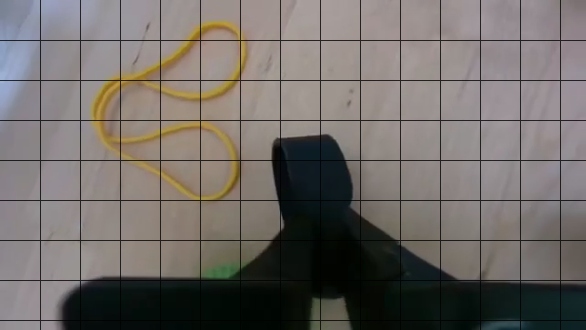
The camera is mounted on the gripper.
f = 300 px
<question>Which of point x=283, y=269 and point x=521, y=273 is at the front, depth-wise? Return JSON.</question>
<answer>{"value": "point x=283, y=269"}</answer>
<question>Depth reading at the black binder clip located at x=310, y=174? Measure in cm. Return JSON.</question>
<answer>{"value_cm": 9.6}</answer>
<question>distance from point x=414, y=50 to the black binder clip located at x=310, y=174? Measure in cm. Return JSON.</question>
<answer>{"value_cm": 5.9}</answer>
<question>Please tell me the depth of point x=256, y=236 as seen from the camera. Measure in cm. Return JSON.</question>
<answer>{"value_cm": 11.0}</answer>
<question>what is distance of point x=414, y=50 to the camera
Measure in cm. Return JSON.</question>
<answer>{"value_cm": 10.6}</answer>
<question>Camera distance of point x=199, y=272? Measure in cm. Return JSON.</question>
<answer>{"value_cm": 11.3}</answer>
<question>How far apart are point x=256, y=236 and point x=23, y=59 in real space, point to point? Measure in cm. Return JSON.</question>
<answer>{"value_cm": 14.7}</answer>
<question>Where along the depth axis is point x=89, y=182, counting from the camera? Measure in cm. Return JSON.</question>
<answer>{"value_cm": 12.8}</answer>
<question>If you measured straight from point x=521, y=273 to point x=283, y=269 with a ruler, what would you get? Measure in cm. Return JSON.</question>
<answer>{"value_cm": 8.0}</answer>
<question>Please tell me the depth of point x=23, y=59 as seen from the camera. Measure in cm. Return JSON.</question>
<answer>{"value_cm": 14.4}</answer>
